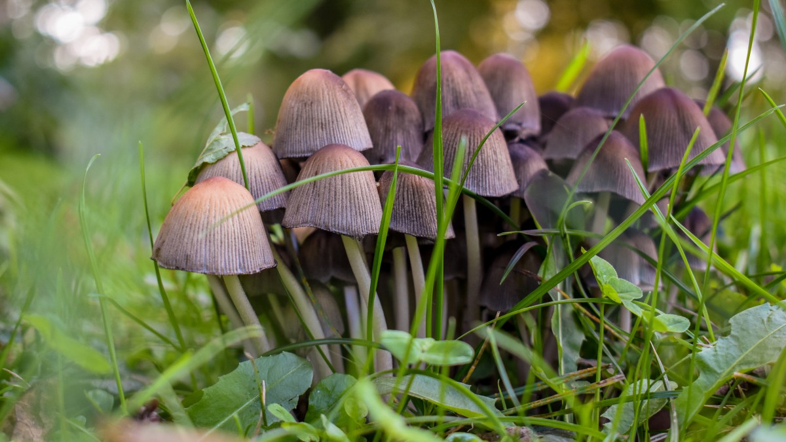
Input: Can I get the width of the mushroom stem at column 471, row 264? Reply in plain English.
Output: Around 4 millimetres across.
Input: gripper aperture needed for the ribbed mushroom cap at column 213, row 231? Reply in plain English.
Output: Something like 23 millimetres.
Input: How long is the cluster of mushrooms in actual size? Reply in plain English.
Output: That's around 153 millimetres.
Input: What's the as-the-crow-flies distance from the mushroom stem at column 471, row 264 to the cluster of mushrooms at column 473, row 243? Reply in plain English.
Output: Estimated: 6 millimetres.
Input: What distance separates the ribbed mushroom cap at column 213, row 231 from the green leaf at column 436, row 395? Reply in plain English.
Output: Approximately 59 millimetres.
